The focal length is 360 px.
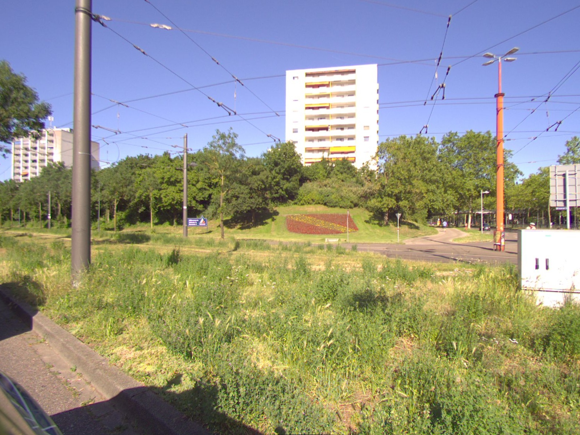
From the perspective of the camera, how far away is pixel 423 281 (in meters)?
9.03

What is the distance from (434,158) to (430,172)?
3285 millimetres

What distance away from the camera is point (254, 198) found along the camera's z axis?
44.6 metres

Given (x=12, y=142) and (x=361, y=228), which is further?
(x=361, y=228)

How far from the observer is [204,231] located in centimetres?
5052

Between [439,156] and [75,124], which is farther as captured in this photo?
[439,156]

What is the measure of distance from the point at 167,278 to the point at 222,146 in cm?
1924

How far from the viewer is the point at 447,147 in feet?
238

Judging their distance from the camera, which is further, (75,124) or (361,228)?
(361,228)

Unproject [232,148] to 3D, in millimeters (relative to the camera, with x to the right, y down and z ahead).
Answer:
(-4033, -4788, 25977)

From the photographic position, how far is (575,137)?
52009 millimetres

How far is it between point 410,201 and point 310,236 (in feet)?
47.2

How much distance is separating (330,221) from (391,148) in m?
12.3

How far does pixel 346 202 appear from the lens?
172 ft

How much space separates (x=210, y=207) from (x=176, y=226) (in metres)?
6.01

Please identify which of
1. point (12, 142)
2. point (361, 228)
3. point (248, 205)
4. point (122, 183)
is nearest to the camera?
point (12, 142)

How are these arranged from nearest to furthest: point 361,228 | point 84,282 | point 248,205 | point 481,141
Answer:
point 84,282, point 248,205, point 361,228, point 481,141

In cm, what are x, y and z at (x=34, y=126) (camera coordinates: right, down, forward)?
(-1086, -378, 1593)

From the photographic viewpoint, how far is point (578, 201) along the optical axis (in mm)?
27728

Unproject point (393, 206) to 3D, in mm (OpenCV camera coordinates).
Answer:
(12651, -1327, 43585)

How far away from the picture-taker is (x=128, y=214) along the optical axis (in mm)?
74304

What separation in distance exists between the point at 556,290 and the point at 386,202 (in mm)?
37900

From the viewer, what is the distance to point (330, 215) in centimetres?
5031
